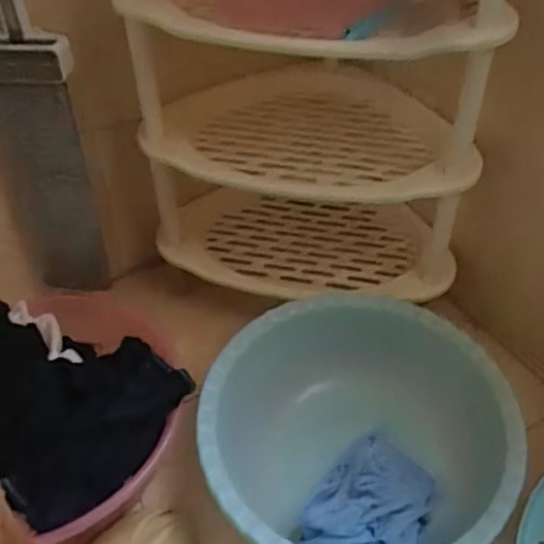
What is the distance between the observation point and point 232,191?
42.65 inches

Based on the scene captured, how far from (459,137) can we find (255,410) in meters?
0.43

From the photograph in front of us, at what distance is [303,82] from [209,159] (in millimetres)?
232

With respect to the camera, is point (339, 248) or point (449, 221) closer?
point (449, 221)

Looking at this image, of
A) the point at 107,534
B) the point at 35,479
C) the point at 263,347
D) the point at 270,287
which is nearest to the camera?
the point at 35,479

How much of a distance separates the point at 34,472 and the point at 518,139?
0.74 m

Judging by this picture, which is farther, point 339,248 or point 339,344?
point 339,248

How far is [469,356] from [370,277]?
0.22 metres

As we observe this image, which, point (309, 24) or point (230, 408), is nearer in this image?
point (230, 408)

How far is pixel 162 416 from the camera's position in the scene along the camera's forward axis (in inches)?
28.27

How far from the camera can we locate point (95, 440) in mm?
688

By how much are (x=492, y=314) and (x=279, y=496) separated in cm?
43.6

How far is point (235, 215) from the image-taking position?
1.08 metres

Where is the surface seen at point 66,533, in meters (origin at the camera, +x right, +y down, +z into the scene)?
(-0.208, 0.265, 0.658)

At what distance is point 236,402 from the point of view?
81.5 centimetres

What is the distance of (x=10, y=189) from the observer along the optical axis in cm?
88.1

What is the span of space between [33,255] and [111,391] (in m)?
0.33

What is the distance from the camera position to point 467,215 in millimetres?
991

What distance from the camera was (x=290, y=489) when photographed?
0.79 metres

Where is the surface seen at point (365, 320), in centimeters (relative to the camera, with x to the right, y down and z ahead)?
(13.4, 6.7, 87.8)

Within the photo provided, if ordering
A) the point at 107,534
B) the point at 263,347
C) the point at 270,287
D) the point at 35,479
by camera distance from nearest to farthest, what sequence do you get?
the point at 35,479 < the point at 107,534 < the point at 263,347 < the point at 270,287

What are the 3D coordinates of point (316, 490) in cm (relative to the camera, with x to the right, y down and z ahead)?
(5.5, 26.5, 77.2)

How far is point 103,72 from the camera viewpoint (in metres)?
0.84
